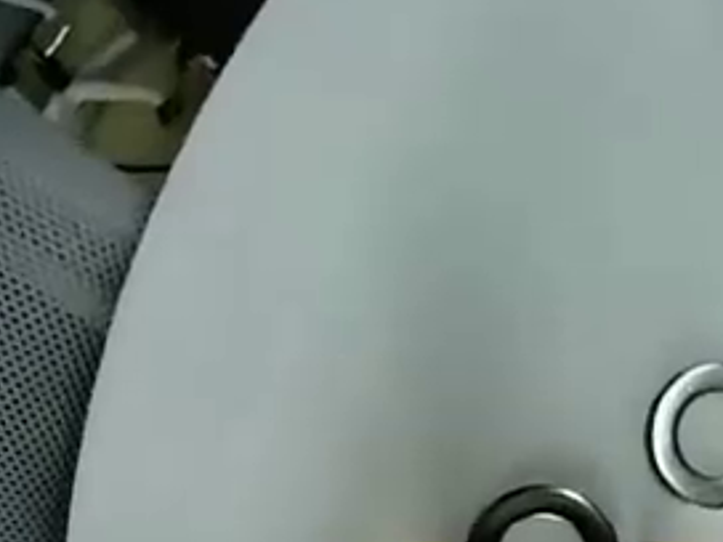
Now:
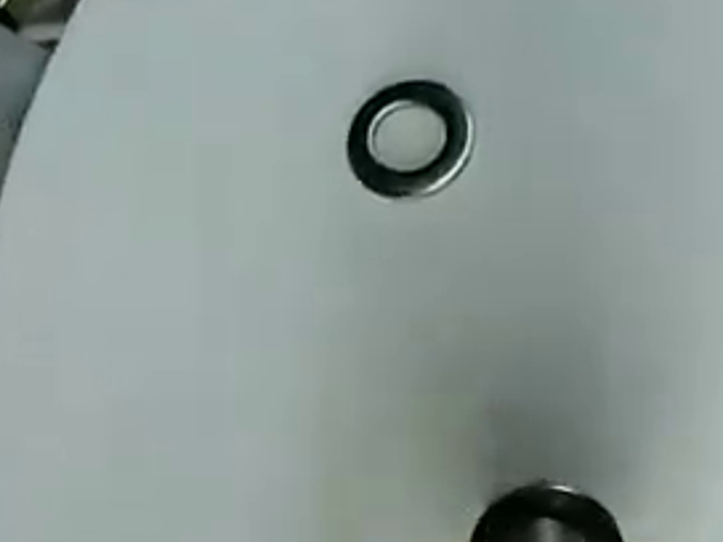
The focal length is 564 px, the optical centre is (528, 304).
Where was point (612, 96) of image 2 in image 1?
out of view
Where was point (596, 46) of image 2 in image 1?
out of view
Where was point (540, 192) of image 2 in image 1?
out of view
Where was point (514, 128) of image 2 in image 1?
out of view
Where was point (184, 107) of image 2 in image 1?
[395, 350]
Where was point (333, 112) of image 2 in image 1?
[621, 399]
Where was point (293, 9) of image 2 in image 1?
[542, 232]
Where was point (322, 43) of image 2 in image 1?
[593, 295]
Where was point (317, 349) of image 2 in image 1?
out of view
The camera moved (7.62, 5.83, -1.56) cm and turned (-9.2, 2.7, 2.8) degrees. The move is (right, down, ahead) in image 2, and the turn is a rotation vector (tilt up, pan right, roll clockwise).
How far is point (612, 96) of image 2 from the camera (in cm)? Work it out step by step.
In image 1: out of view, so can't triangulate
Estimated depth ≈ 15.7 cm
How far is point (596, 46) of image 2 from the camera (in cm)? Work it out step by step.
In image 1: out of view, so can't triangulate
Estimated depth ≈ 16.0 cm
